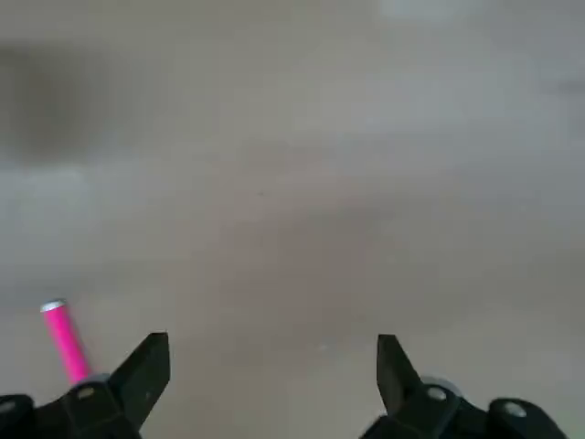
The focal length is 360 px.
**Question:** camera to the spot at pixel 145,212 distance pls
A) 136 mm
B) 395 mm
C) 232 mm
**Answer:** B)

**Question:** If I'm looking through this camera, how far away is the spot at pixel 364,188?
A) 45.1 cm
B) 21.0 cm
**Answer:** A)

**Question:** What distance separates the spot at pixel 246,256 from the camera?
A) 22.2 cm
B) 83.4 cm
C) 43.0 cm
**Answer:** C)

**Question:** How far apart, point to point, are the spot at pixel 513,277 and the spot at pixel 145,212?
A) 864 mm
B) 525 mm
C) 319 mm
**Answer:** B)

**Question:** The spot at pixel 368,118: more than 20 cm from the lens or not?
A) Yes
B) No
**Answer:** A)

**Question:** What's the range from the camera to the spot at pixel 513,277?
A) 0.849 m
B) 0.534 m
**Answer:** B)

